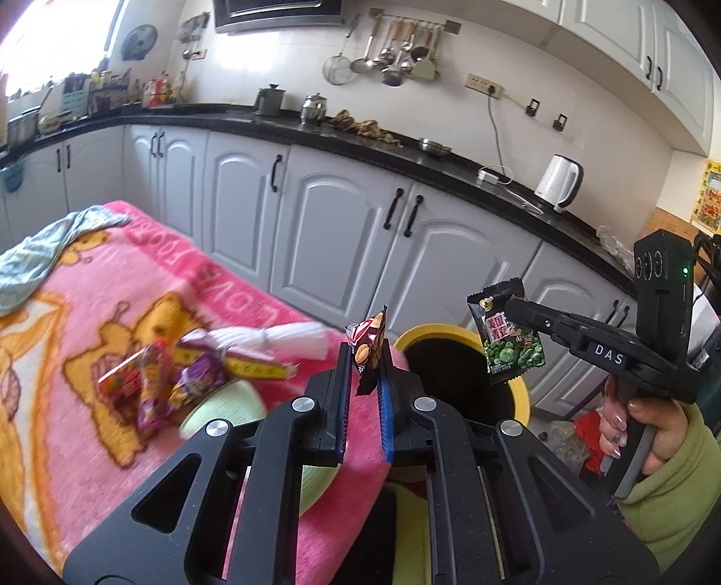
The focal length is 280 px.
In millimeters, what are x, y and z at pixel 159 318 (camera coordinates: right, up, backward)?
(-249, -40, -277)

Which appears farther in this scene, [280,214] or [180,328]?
[280,214]

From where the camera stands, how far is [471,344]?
513 mm

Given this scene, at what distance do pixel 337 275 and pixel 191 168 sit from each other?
2.563 ft

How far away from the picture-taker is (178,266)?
366 millimetres

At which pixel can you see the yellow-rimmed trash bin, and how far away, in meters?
(522, 391), 0.416 meters

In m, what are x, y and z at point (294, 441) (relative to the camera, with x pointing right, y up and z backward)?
(-0.017, -0.040, -0.063)

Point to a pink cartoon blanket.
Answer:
(90, 324)

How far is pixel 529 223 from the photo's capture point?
2.027 ft

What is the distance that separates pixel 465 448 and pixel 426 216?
2.404 feet

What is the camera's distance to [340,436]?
68 mm

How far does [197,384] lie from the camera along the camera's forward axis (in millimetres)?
211

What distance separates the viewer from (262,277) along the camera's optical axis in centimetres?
106.2

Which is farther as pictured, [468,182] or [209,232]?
[209,232]

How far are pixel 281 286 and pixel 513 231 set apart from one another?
83.1 centimetres

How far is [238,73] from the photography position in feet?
3.89

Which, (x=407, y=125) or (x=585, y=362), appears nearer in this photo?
(x=585, y=362)

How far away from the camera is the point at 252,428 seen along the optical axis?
0.07 meters

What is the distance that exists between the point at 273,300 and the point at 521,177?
3.871 ft

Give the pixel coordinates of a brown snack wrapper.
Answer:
(367, 348)
